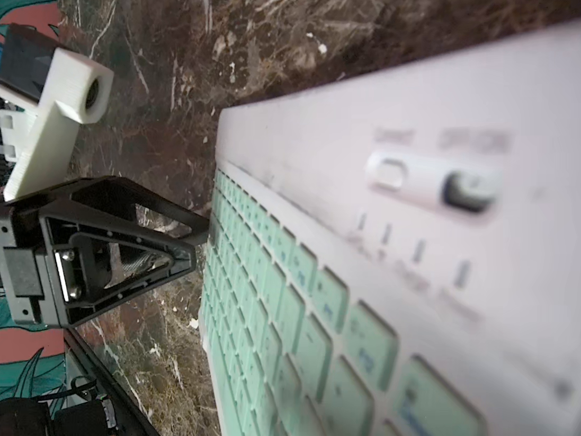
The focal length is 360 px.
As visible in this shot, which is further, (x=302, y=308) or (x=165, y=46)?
(x=165, y=46)

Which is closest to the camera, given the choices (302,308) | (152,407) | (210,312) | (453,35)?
(302,308)

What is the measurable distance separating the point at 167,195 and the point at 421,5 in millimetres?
240

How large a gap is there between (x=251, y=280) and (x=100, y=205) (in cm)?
14.1

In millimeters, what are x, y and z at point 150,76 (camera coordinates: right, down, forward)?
(-130, -120, 341)

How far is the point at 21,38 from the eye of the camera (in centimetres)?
18.2

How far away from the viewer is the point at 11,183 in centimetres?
19.5

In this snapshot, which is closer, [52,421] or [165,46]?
[165,46]

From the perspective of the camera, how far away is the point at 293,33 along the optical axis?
0.673ft

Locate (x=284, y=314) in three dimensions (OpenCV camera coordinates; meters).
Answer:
(-0.002, 0.028, 0.106)

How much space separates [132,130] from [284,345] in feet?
1.113

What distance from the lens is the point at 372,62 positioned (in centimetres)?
16.9

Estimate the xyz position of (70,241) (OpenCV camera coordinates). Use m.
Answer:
(-0.117, 0.012, 0.184)

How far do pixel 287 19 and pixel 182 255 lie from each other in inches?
5.41

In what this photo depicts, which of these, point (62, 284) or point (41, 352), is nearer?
point (62, 284)

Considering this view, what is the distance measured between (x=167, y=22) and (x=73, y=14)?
31.4 centimetres

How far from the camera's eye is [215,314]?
199 mm

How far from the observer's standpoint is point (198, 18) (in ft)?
0.913

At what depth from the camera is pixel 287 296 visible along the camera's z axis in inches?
4.15

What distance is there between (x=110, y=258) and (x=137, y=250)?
16 mm

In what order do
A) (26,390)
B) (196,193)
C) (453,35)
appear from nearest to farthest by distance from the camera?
(453,35)
(196,193)
(26,390)

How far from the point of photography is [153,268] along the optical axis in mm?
208

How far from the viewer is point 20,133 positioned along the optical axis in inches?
7.61
